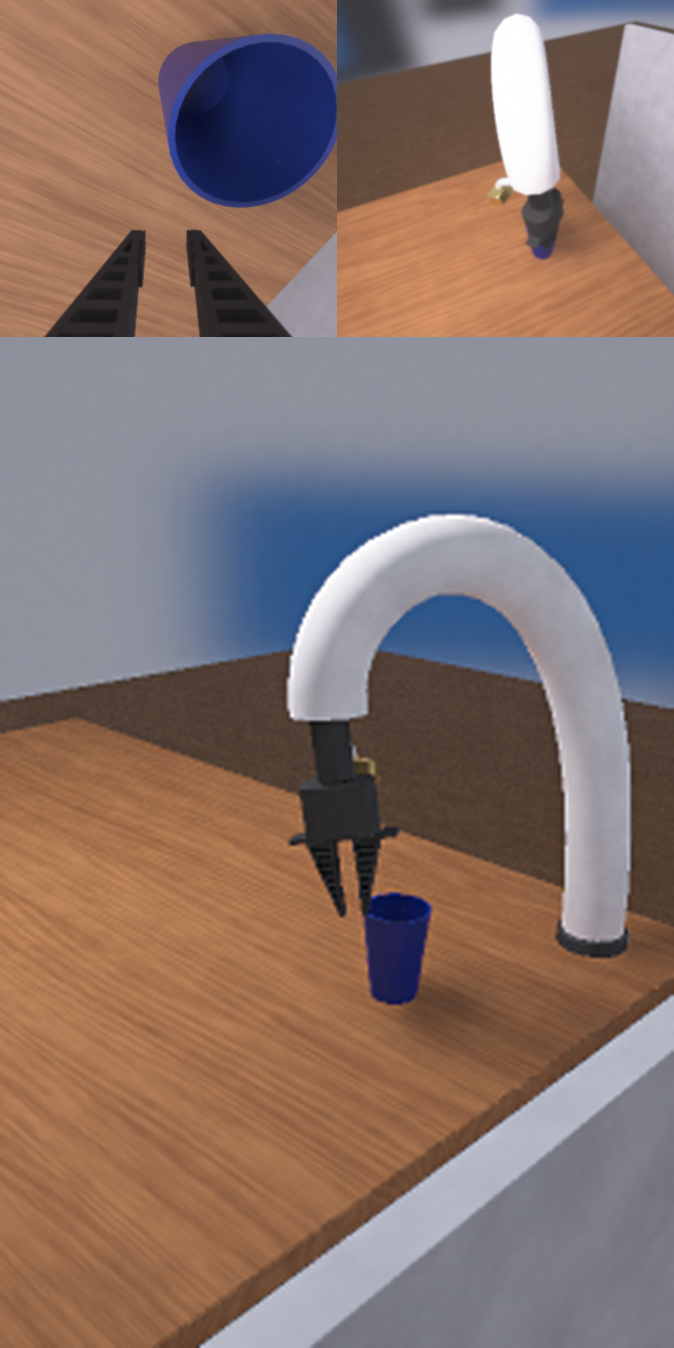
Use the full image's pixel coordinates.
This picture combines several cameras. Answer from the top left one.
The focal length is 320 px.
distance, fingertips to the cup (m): 0.103
